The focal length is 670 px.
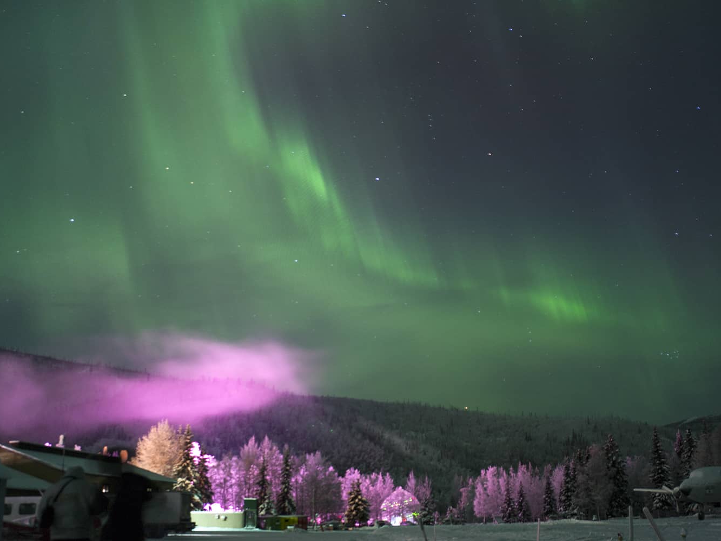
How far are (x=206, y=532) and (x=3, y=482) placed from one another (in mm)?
36208

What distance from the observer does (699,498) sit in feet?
164

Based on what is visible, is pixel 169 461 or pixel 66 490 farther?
pixel 169 461

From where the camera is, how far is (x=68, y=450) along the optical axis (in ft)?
142

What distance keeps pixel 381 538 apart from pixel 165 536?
13.9m

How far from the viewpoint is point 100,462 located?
794 cm

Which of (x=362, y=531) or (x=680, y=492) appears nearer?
(x=680, y=492)

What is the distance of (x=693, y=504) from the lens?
77577 mm

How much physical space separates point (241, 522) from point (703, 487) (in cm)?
4409

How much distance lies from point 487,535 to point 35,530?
2346cm

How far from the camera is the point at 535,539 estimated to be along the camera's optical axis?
102 feet

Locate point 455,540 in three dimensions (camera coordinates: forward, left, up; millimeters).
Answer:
(33974, -4786, -13600)

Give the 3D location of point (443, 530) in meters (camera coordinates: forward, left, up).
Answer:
(50.67, -6.28, -19.54)

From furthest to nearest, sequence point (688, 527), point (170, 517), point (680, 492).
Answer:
point (680, 492), point (688, 527), point (170, 517)

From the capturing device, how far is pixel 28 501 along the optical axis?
107 ft

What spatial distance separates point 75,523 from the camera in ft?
22.0

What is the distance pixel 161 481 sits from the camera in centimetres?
4518

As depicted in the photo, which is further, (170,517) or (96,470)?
(170,517)

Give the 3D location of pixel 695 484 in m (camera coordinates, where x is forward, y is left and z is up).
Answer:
(50.60, -25.42, -16.19)

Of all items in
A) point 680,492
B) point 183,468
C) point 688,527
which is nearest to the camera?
point 688,527

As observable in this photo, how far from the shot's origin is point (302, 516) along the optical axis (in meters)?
74.2

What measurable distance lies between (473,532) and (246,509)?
33.3 meters

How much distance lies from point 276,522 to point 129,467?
2760 inches
